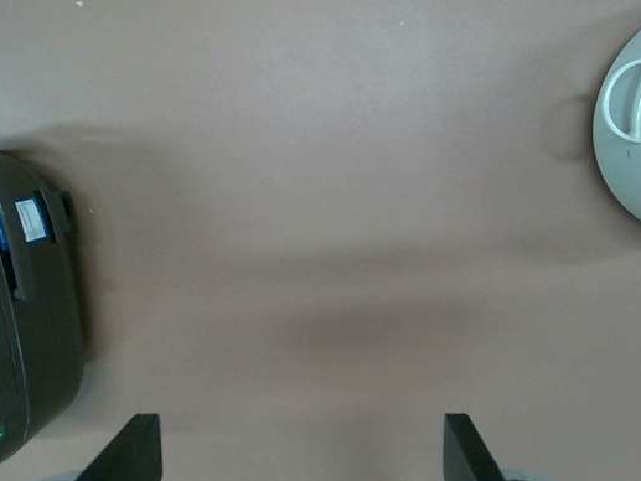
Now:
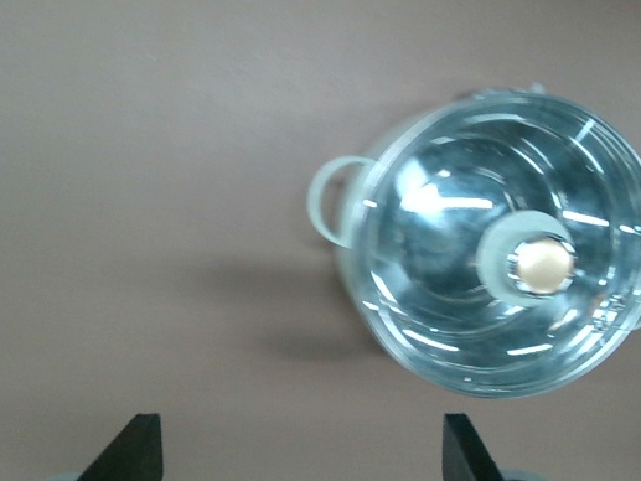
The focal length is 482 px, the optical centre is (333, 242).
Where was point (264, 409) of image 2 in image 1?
[539, 314]
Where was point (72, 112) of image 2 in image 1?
[341, 87]
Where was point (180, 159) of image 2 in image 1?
[436, 107]
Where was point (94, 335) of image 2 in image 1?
[385, 271]
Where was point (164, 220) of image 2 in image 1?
[430, 163]
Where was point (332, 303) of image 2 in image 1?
[590, 209]
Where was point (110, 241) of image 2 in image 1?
[388, 189]
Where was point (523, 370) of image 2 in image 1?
out of view
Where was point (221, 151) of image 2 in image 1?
[471, 92]
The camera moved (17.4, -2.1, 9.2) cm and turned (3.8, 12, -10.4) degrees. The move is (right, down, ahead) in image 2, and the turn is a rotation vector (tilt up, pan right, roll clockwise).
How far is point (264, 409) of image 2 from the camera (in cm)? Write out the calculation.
Match in image 1: (539, 314)
Lens distortion: small
With the camera's turn undone = (539, 314) rotated by (-3.8, -12, 10.4) degrees = (412, 367)
Disparity in x = 412 - 264 = 148 px
Pixels from centre = 412 - 333 = 79 px
Depth = (focal length * move right - pixels from centre * move ahead) / disparity = (482 * 17.4 - 79 * 9.2) / 148 = (8386.8 - 726.8) / 148 = 7660 / 148 = 51.8 cm
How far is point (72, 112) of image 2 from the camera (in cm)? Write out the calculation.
Match in image 1: (341, 87)
Lens distortion: small
With the camera's turn undone = (341, 87) rotated by (-3.8, -12, 10.4) degrees = (265, 115)
Disparity in x = 265 - 72 = 193 px
Pixels from centre = 265 - 333 = -68 px
Depth = (focal length * move right - pixels from centre * move ahead) / disparity = (482 * 17.4 - (-68) * 9.2) / 193 = (8386.8 - (-625.6)) / 193 = 9012.4 / 193 = 46.7 cm
